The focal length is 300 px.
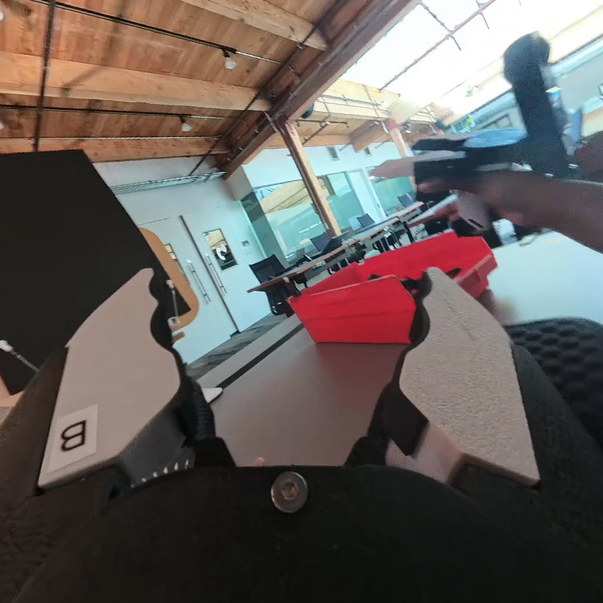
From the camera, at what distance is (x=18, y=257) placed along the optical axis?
477 mm

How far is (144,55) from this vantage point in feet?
9.874

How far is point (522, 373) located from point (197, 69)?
15.533 ft

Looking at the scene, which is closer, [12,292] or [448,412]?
[448,412]

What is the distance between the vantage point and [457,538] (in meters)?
0.047

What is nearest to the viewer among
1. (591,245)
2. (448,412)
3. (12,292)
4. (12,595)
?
(12,595)

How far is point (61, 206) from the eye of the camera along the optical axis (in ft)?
1.806

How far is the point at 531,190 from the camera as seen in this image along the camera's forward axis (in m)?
0.287

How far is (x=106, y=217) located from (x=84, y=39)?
133.30 inches

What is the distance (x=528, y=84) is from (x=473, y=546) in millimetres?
354

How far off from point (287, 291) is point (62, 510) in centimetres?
326.1

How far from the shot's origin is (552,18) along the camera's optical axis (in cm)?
420.4

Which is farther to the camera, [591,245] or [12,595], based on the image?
[591,245]

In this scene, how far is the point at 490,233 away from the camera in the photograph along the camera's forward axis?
1.667 meters

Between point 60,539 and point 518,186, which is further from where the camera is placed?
point 518,186

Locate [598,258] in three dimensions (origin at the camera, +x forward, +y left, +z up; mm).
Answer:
(414, -396, 60)

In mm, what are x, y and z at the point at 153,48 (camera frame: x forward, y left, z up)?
(2970, 1564, 2676)

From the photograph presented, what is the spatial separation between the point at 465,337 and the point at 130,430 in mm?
86

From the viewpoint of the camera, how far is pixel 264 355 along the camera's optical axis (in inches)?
27.49

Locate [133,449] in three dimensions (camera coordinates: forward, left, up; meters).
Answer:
(0.061, 0.033, -0.029)

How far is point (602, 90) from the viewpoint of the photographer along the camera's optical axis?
4.496m

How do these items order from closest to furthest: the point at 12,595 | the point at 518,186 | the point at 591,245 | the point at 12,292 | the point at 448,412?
the point at 12,595, the point at 448,412, the point at 591,245, the point at 518,186, the point at 12,292

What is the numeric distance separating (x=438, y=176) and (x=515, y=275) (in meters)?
0.269
